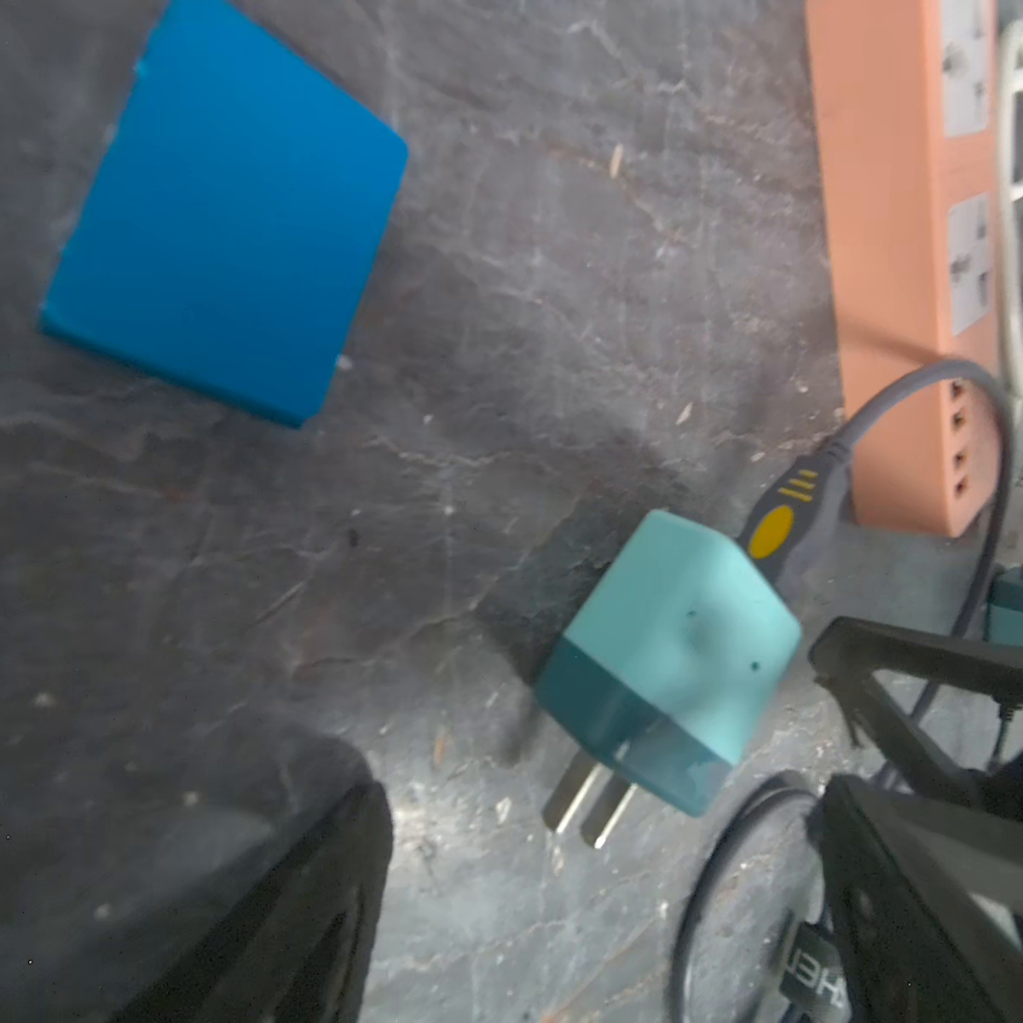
Operator: How far into the scene is the orange power strip, counting from the camera? No need to be exact. Tell me briefly.
Robot: 14 cm, roughly.
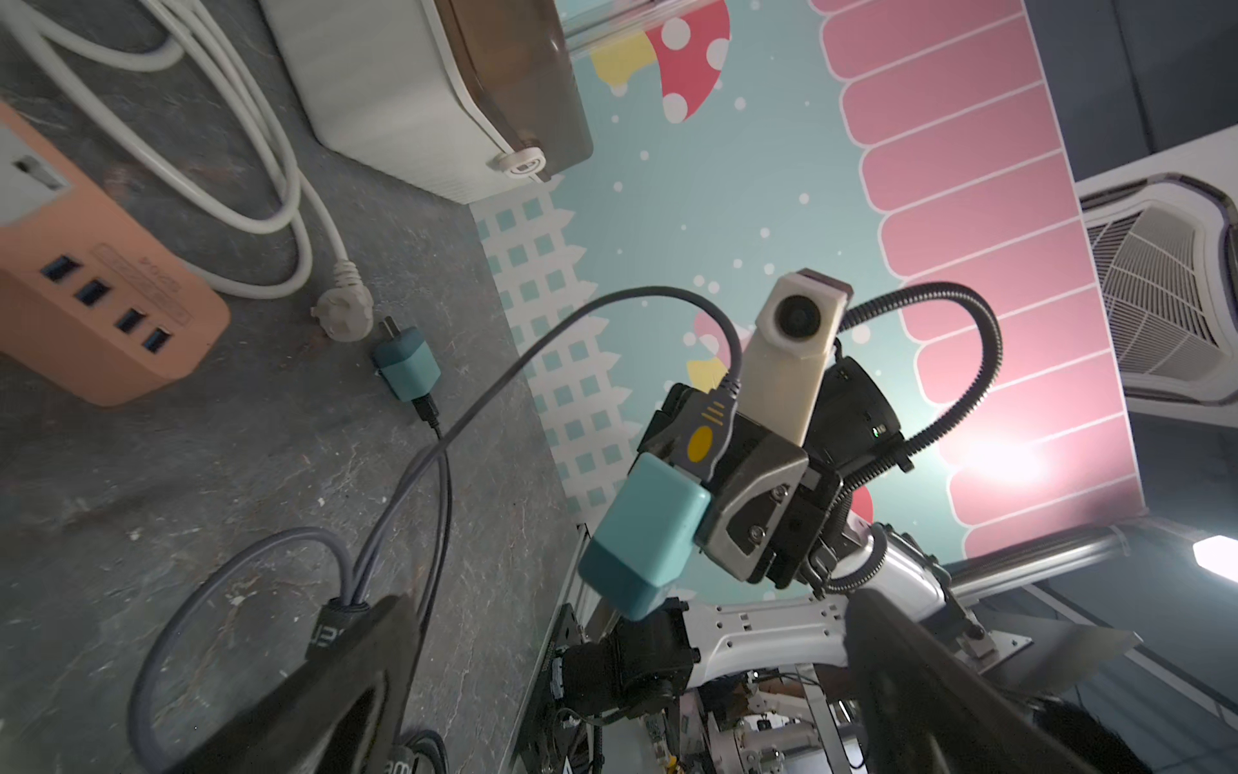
Operator: How far into the scene is the teal adapter seen at [638, 552], counting from the camera? No need to be exact. Tell me briefly.
Robot: 14 cm, roughly.
